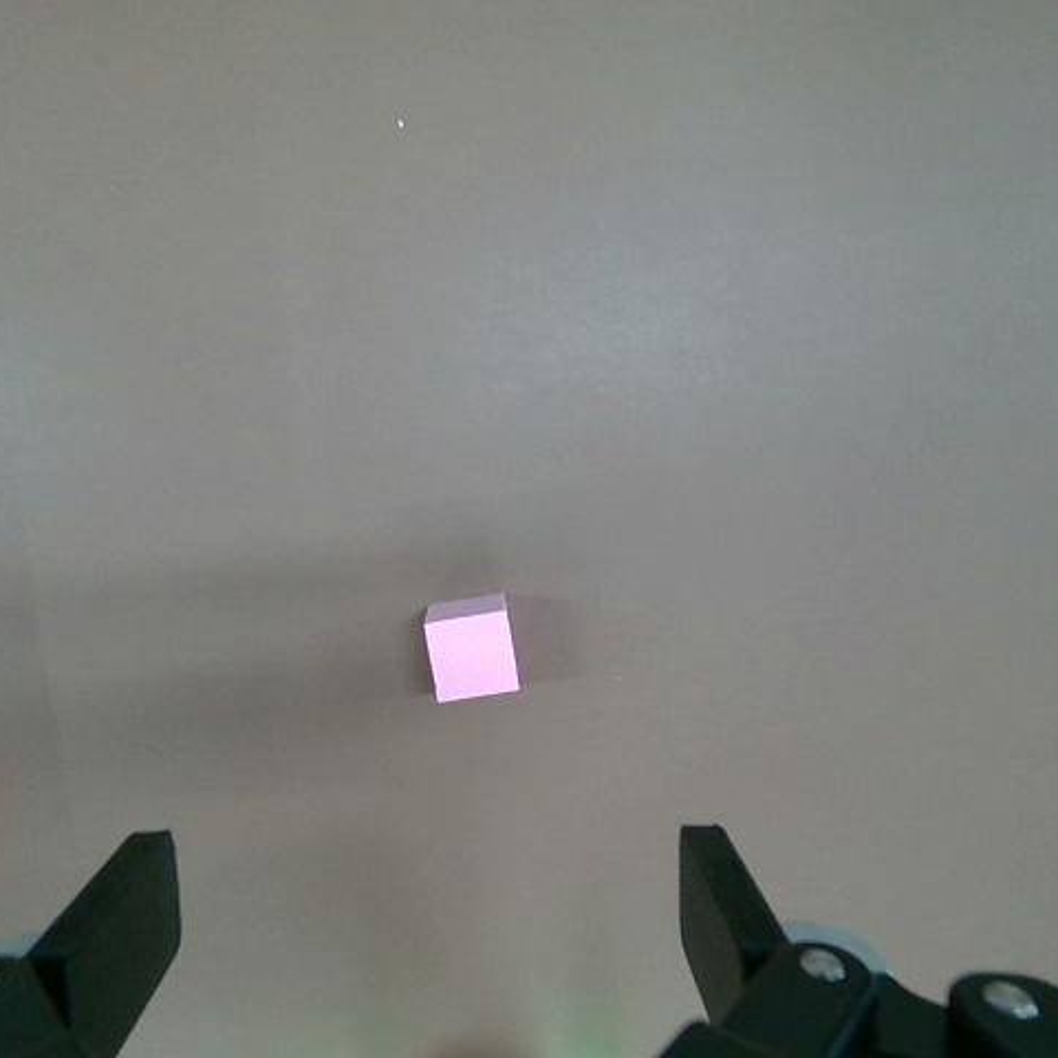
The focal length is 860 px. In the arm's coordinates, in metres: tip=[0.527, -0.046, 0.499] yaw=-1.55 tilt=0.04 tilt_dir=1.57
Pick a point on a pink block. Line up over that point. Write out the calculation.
Pink block: pixel (468, 629)
Going straight down, the gripper lands at: (488, 535)
Offset right in the image ≈ -0.014 m
Offset up in the image ≈ -0.060 m
Image right, in the arm's axes = (cos(yaw), sin(yaw)) = (cos(-1.55), sin(-1.55)) = (0.021, -1.000)
Image up, in the arm's axes = (-sin(yaw), cos(yaw)) = (1.000, 0.021)
Move = offset right × image right + offset up × image up = -0.014 × (0.021, -1.000) + (-0.060) × (1.000, 0.021) = (-0.060, 0.013) m
Goal = tip + move = (0.527, -0.046) + (-0.060, 0.013) = (0.467, -0.033) m
Length of the move = √((-0.060)² + 0.013²) = 0.061 m
Lined up before moving (within 0.02 m)? 0.061 ≥ 0.02, so no
